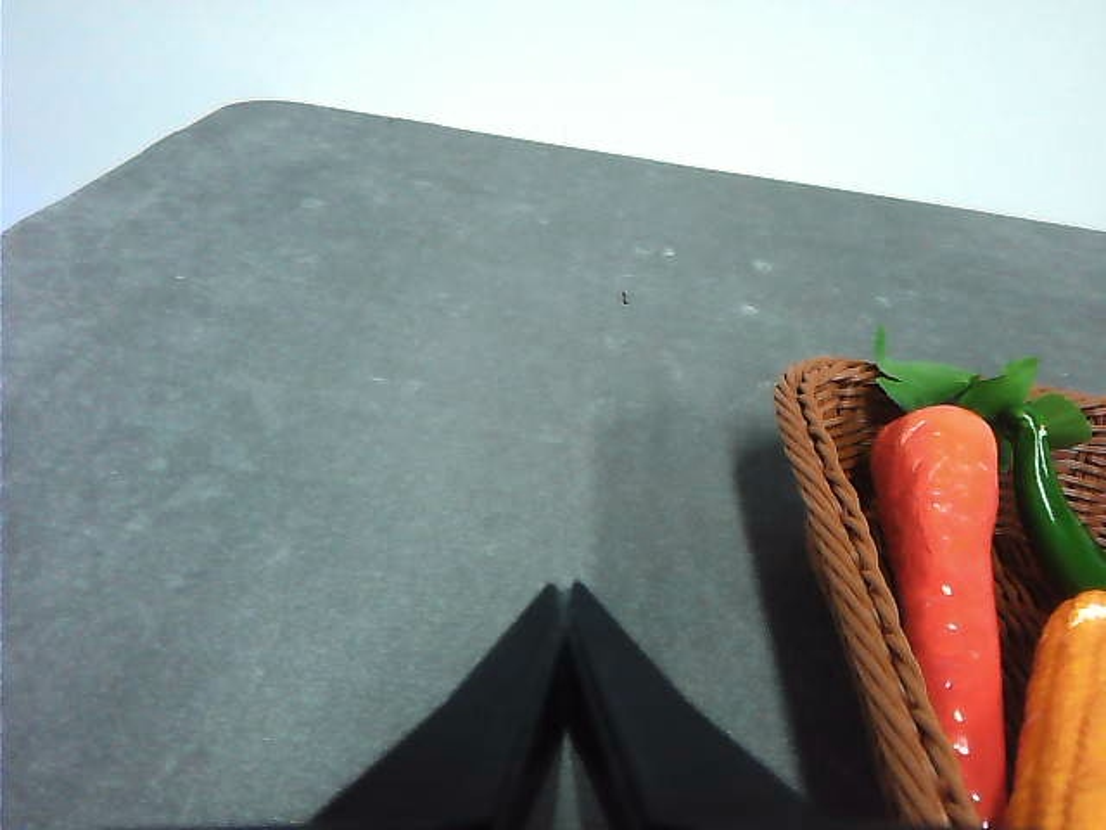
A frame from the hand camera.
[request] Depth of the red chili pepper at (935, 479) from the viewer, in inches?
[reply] 10.3in
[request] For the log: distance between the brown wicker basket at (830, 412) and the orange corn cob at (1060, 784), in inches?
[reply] 5.8in
